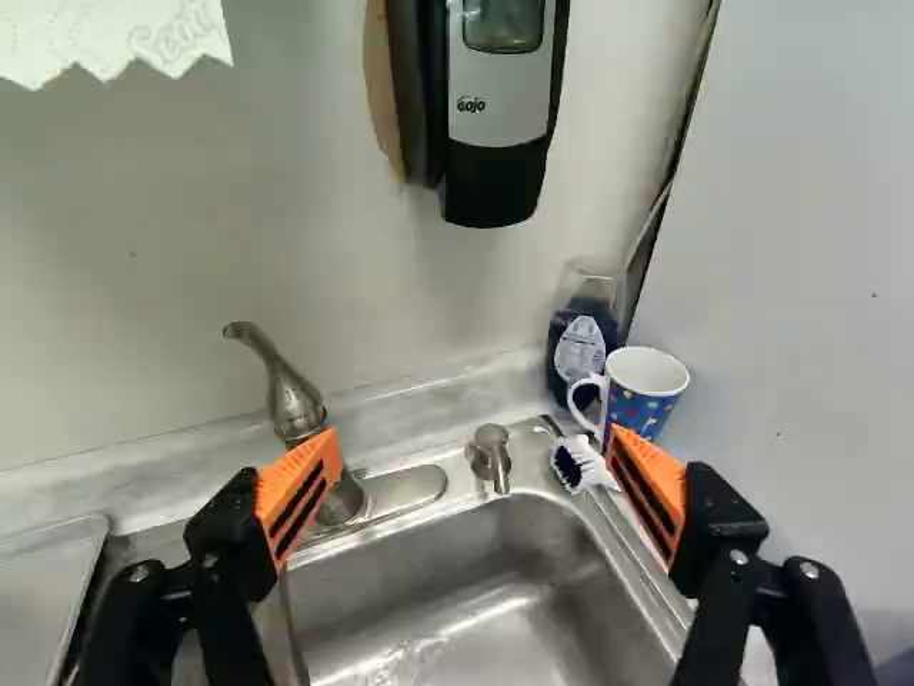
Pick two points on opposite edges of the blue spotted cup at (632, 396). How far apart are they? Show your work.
True size ≈ 13.6 cm
Edges: (589, 431), (677, 360)
Apparent size = √((677 − 589)² + (431 − 360)²) = 113 px
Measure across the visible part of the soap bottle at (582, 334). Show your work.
True size ≈ 8.5 cm
Edges: (548, 331), (618, 339)
Apparent size = √((618 − 548)² + (339 − 331)²) = 70 px
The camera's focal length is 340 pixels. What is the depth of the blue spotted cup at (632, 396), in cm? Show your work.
Depth = focal length × true size / apparent size = 340 × 13.6 / 113 = 40.9 cm
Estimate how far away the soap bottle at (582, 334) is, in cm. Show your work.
Depth = focal length × true size / apparent size = 340 × 8.5 / 70 = 41.3 cm
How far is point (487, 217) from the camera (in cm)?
28.1
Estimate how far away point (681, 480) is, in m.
0.131
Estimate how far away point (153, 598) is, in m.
0.096
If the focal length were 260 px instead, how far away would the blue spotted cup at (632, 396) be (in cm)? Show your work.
Depth = focal length × true size / apparent size = 260 × 13.6 / 113 = 31.3 cm
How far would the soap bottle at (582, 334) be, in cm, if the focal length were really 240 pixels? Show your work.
Depth = focal length × true size / apparent size = 240 × 8.5 / 70 = 29.1 cm
